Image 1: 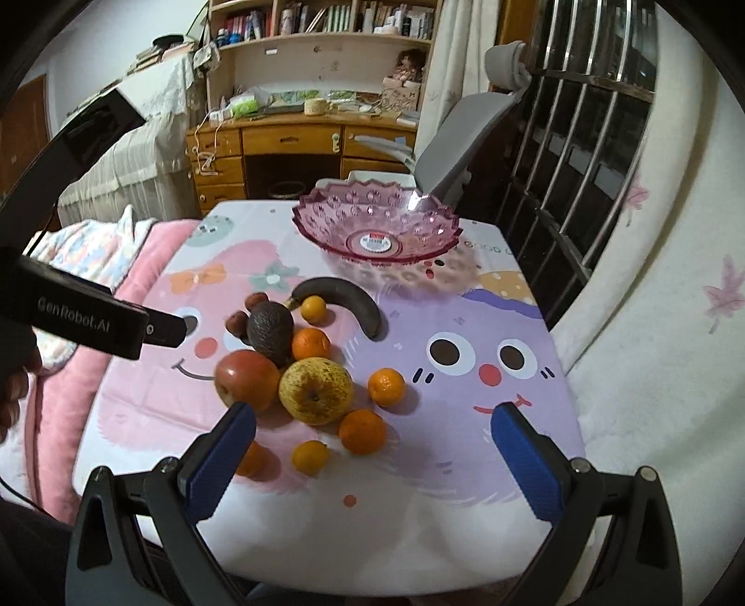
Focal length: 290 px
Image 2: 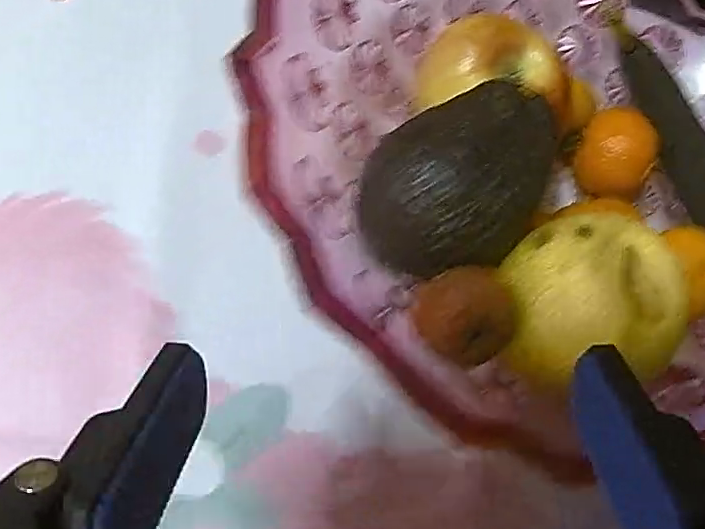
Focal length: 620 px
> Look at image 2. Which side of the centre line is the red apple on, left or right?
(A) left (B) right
B
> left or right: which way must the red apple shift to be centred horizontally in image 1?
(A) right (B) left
A
